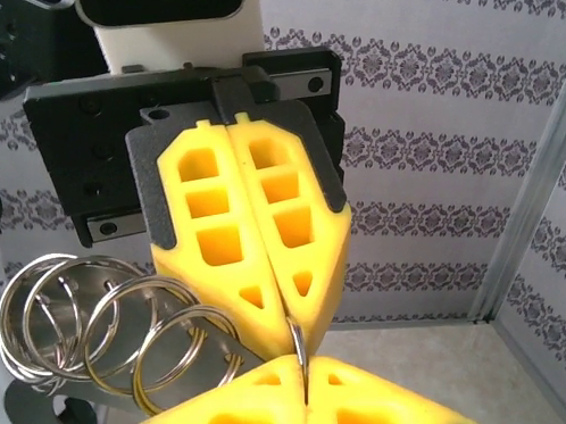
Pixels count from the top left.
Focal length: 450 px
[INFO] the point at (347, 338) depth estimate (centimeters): 81.6
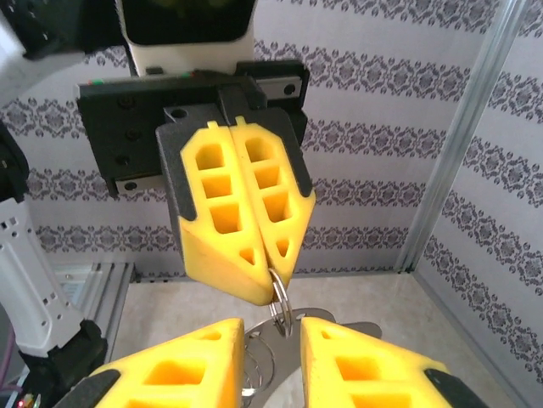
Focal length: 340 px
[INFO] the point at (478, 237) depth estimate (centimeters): 73.0
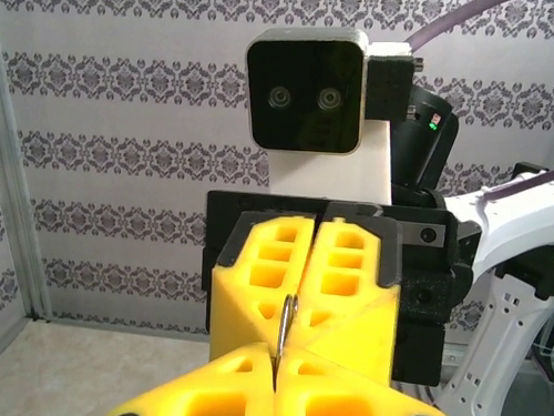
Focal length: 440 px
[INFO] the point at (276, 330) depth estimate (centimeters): 10.1
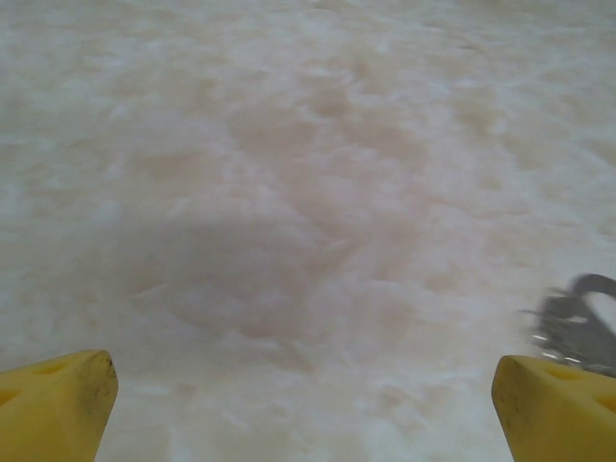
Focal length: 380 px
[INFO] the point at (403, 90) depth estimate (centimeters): 35.1
